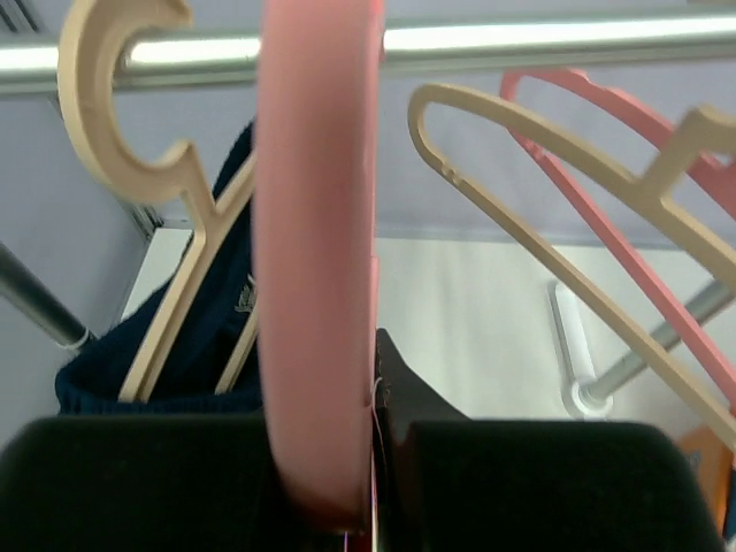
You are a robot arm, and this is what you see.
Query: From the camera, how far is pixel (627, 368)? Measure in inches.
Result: It's roughly 19.1 in from the lens.
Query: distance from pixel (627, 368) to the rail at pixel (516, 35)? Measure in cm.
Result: approx 43.9 cm
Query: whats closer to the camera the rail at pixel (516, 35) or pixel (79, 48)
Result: Pixel (79, 48) sits closer.
